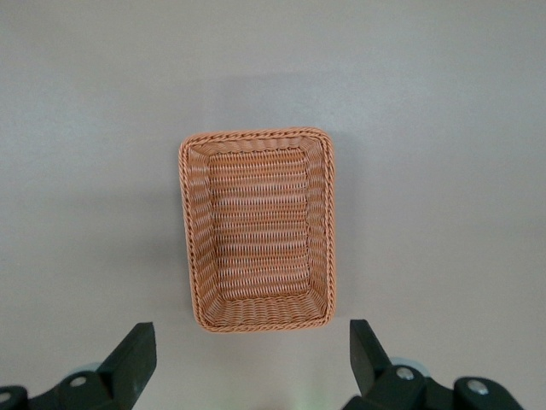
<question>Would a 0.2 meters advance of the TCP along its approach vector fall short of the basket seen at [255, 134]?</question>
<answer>Yes.</answer>
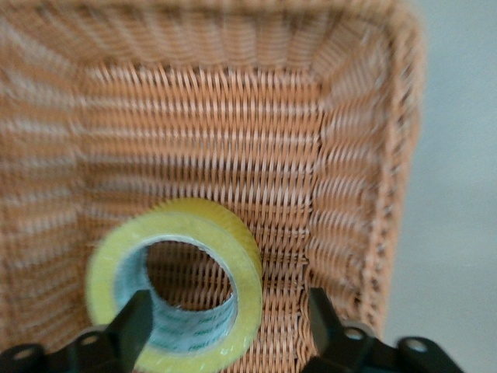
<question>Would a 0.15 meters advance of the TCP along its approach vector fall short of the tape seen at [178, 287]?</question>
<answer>No.</answer>
